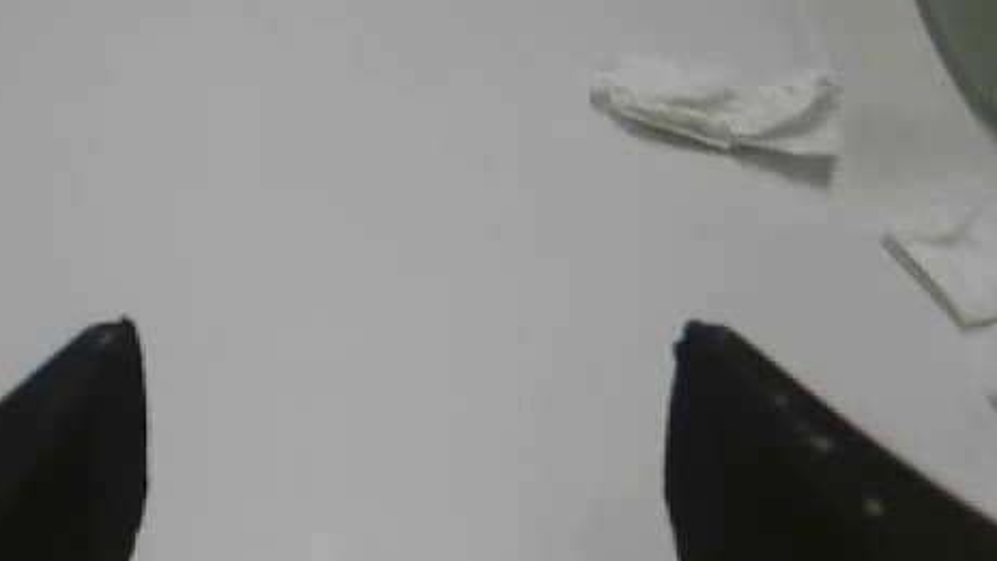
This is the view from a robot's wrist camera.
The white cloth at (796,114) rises 1 inch from the table.
